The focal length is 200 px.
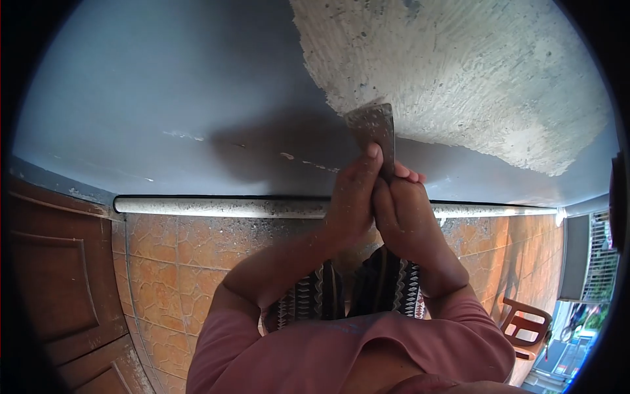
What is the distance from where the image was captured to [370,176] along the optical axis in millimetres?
201

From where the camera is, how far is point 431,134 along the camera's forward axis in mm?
231

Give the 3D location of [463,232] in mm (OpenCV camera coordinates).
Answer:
(688, 139, 760)

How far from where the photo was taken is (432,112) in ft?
0.603

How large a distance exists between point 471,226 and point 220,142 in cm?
104.6

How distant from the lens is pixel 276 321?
31.6 centimetres

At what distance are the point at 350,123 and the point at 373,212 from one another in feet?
0.329

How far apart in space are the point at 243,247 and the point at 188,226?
0.224 metres

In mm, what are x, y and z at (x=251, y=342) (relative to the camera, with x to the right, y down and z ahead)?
(-76, 162, 185)

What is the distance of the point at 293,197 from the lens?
0.637 metres

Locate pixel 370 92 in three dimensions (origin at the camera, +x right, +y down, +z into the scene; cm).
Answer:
(5.0, -10.5, 16.5)

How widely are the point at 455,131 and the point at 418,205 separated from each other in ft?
0.444

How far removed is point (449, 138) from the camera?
0.777ft

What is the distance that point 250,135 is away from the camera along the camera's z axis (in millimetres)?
243

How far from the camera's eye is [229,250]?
627 millimetres

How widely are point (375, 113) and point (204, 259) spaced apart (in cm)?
68.2

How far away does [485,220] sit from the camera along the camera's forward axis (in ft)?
2.583
